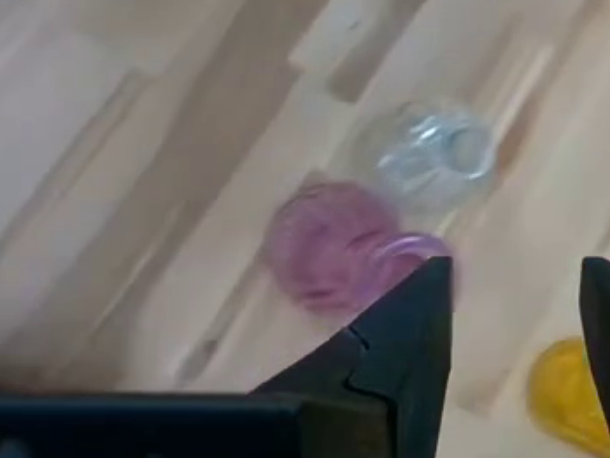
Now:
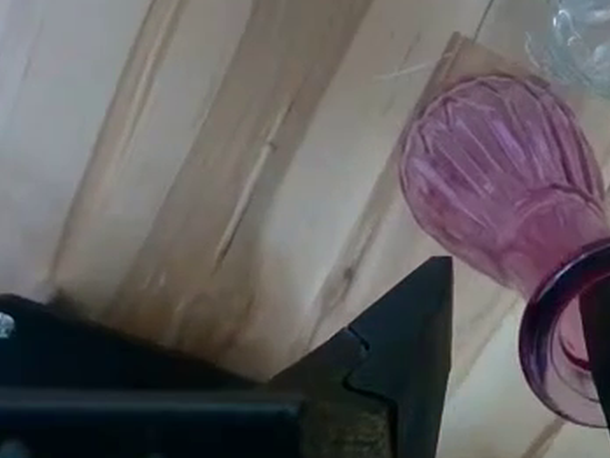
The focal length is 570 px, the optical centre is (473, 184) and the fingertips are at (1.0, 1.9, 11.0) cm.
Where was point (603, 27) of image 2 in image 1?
[413, 167]
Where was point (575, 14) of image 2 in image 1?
[396, 159]
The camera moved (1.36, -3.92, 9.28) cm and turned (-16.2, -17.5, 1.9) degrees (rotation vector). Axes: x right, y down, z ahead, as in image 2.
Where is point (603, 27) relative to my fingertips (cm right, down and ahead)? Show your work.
In image 1: (413, 167)
Lens distortion: small
Without the rotation = (413, 167) rotated by (16.2, 17.5, -1.9) degrees = (588, -4)
Shift in y = -4 - 27 = -31 px
Pixels from centre = -4 - 184 = -188 px
Depth = (focal length × move down - pixels from centre × move ahead) / shift = (570 × (-3.92) - (-188) × 9.28) / (-31) = (-2234.4 - (-1744.64)) / (-31) = -489.76 / (-31) = 15.8 cm
Right of the camera = (x - centre x) × depth / focal length = (603 - 473) × 15.8 / 570 = 3.6 cm
Down from the camera = (y - centre y) × depth / focal length = (27 - 184) × 15.8 / 570 = -4.4 cm
From the fingertips = (right, down, depth) - fingertips = (3.6, -4.4, 15.8) - (1.0, 1.9, 11.0) = (2.6, -6.3, 4.8) cm
Between the fingers? no
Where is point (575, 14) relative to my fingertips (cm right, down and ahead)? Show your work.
In image 1: (396, 159)
Lens distortion: small
Without the rotation = (396, 159) rotated by (16.2, 17.5, -1.9) degrees = (570, -11)
Shift in y = -11 - 14 = -25 px
Pixels from centre = -11 - 184 = -195 px
Depth = (focal length × move down - pixels from centre × move ahead) / shift = (570 × (-3.92) - (-195) × 9.28) / (-25) = (-2234.4 - (-1809.6)) / (-25) = -424.8 / (-25) = 17.0 cm
Right of the camera = (x - centre x) × depth / focal length = (575 - 473) × 17.0 / 570 = 3.0 cm
Down from the camera = (y - centre y) × depth / focal length = (14 - 184) × 17.0 / 570 = -5.1 cm
From the fingertips = (right, down, depth) - fingertips = (3.0, -5.1, 17.0) - (1.0, 1.9, 11.0) = (2.0, -7.0, 6.0) cm
Between the fingers? no
